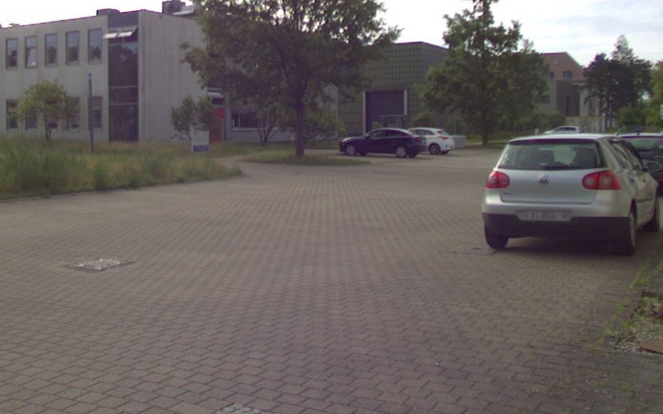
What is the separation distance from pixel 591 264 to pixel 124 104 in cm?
3520

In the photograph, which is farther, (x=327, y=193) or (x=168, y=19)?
(x=168, y=19)

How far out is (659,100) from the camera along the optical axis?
77.9 m

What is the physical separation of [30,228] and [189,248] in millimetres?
3033

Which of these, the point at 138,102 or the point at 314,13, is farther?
the point at 138,102

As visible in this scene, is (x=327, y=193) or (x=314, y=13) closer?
(x=327, y=193)

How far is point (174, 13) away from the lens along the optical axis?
48.9 metres

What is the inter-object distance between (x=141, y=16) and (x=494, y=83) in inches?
1177

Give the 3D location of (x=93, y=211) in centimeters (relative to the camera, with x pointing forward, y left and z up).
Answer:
(1323, 449, -11)

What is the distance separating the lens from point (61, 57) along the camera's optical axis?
41919 mm

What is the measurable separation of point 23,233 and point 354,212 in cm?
602

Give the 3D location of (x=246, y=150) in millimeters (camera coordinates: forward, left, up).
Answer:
(37220, 4424, 2815)

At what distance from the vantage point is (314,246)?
10.1m

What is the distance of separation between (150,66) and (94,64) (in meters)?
3.96

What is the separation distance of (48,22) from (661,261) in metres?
41.3

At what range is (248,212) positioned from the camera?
13.6m

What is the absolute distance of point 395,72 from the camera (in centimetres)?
8032

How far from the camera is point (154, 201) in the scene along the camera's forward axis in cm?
1518

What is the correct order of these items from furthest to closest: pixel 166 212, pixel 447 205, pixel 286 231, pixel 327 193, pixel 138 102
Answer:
pixel 138 102 → pixel 327 193 → pixel 447 205 → pixel 166 212 → pixel 286 231

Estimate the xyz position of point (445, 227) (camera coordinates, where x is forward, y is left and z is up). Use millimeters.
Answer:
(12112, -1777, -298)

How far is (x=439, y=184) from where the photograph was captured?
2216cm

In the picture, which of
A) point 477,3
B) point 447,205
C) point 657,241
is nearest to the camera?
point 657,241

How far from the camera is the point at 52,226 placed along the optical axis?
1129cm
